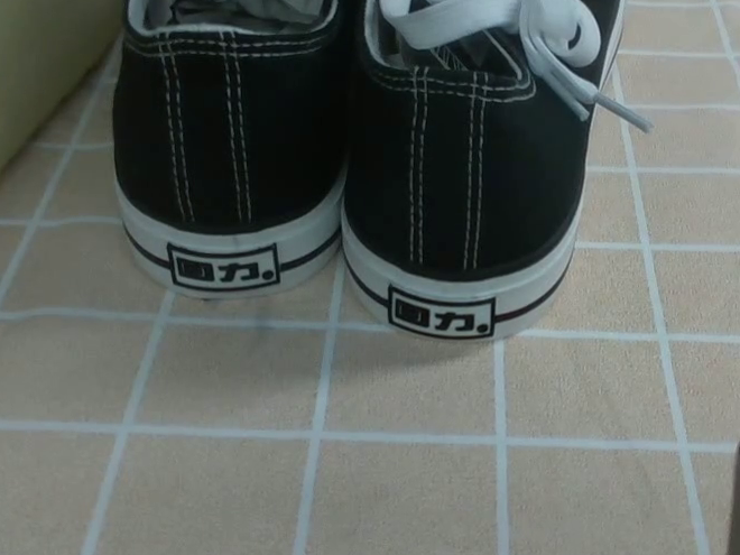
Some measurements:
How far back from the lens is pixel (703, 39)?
around 0.409 m
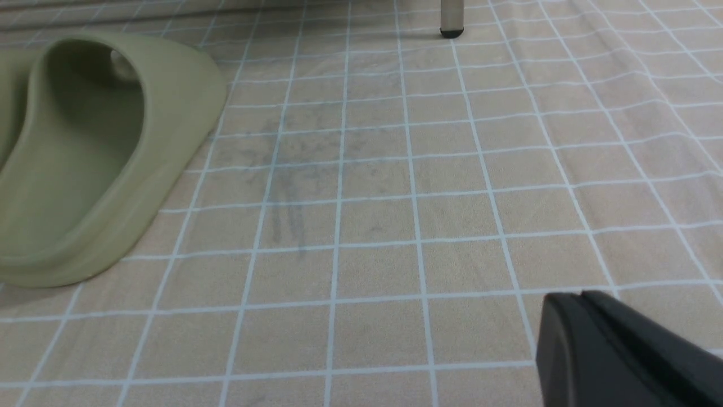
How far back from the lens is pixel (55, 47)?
around 0.343 m
